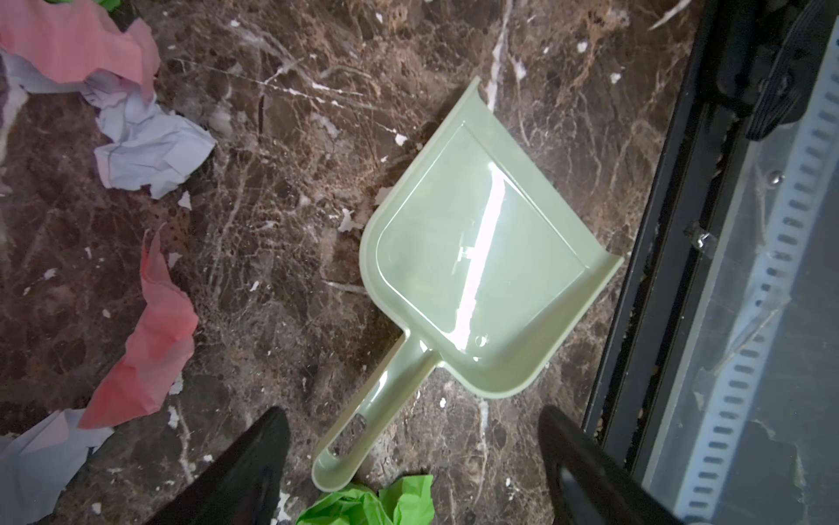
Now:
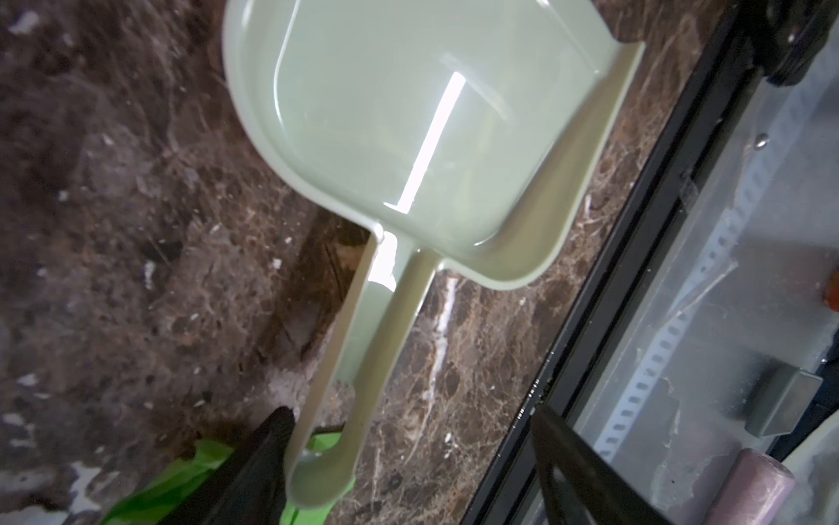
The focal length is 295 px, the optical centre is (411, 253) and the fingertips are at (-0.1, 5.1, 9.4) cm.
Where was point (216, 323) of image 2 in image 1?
[337, 406]
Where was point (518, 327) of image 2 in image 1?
[550, 386]
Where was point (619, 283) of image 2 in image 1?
[649, 335]
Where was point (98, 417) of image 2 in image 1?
[287, 464]
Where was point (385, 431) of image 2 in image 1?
[453, 475]
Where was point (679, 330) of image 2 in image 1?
[753, 368]
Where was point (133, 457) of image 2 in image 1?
[304, 488]
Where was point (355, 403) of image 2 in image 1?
[426, 453]
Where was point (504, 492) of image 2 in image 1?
out of view
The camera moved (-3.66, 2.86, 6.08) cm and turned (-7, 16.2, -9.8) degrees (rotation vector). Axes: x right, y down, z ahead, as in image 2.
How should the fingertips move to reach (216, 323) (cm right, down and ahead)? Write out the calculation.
Same point in image 1: (337, 406)
Lens distortion: small, but non-square pixels can throw off triangulation
Depth ≈ 9.7 cm
Right of the camera ≈ -6.4 cm
Down from the camera ≈ 2.1 cm
Offset = (right, down, depth) − fingertips = (-6.4, 2.1, 9.7) − (-0.1, 5.1, 9.4) = (-6.3, -3.0, 0.3) cm
Between the fingers? no
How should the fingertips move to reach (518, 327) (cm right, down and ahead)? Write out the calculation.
Same point in image 1: (550, 386)
Lens distortion: small
Corrected for the turn = (550, 386) rotated by (7, -16.2, 9.8) degrees = (436, 349)
Shift in x = 436 − 518 = -82 px
Pixels from centre = 436 − 411 = 25 px
Depth = (focal length × move right − pixels from centre × move ahead) ÷ shift = (295 × (-3.66) − 25 × 6.08) ÷ (-82) = (-1079.7 − 152) ÷ (-82) = -1231.7 ÷ (-82) = 15.0 cm
Right of the camera ≈ 5.5 cm
Down from the camera ≈ 3.5 cm
Offset = (right, down, depth) − fingertips = (5.5, 3.5, 15.0) − (-0.1, 5.1, 9.4) = (5.6, -1.6, 5.6) cm
Between the fingers? no
